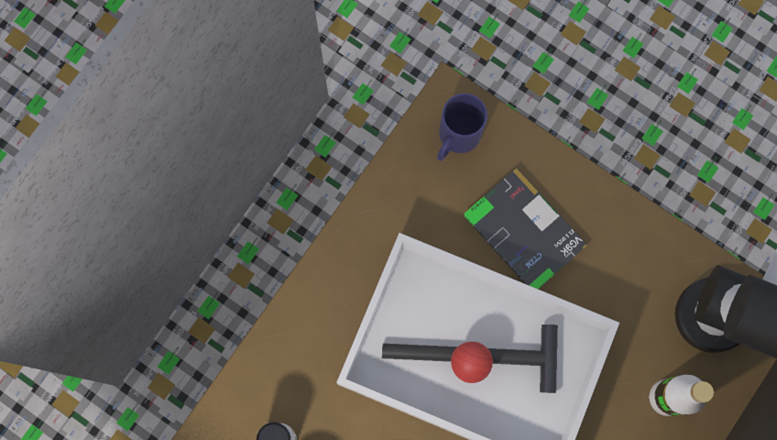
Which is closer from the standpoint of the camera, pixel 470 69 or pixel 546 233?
pixel 546 233

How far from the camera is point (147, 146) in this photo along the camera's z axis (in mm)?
1989

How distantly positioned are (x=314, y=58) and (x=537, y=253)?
0.800 metres

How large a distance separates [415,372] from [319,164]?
40.62 inches

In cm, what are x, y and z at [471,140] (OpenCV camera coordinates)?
(13.5, -12.9, 203.5)

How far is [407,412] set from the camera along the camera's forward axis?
196.1 cm

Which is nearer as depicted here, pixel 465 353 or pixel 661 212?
pixel 465 353

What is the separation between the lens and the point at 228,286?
9.598 feet

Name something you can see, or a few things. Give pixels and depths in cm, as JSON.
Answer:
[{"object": "ball", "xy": [472, 362], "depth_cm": 195.8}, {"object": "mug", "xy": [461, 121], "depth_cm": 211.8}]

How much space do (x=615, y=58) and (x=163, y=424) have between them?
4.542 ft

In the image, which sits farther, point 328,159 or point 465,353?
point 328,159

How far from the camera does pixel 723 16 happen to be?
3.048 metres

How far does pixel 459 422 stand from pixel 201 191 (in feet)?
2.488

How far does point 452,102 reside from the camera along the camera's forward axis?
203.3 centimetres

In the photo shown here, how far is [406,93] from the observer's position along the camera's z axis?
9.877ft

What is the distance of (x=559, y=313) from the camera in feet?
6.764

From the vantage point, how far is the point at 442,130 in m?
2.056

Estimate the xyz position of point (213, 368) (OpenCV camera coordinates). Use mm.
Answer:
(-405, 344, 2892)
